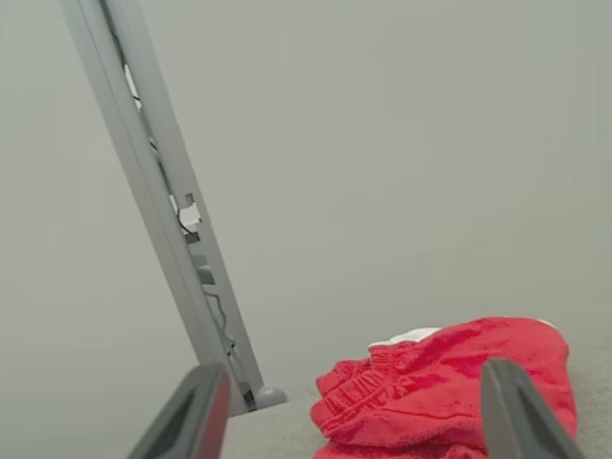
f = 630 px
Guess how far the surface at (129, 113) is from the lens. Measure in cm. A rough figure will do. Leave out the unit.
71
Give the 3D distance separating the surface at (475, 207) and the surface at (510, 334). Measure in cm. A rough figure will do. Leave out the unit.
36
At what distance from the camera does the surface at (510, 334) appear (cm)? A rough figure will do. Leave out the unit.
41
